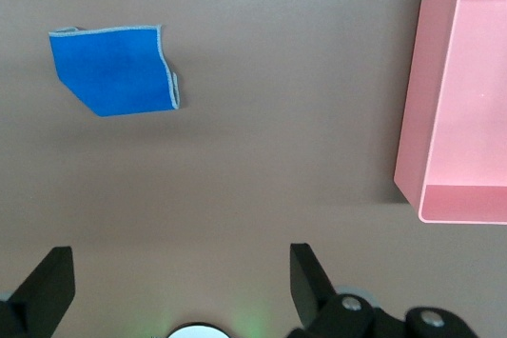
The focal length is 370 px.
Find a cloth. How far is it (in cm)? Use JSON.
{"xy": [113, 69], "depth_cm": 55.8}
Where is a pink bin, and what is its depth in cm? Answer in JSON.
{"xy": [463, 106], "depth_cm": 56.2}
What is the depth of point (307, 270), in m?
0.12
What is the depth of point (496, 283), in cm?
64.8
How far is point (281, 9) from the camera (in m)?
0.54
